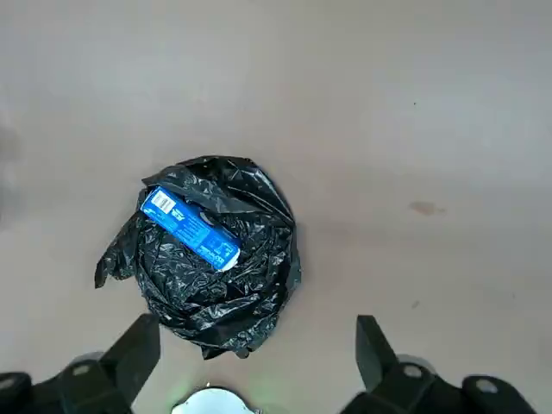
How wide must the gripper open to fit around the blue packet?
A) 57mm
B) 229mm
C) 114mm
A

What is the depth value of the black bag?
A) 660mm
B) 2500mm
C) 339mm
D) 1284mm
A

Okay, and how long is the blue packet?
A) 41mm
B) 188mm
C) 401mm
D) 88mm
B

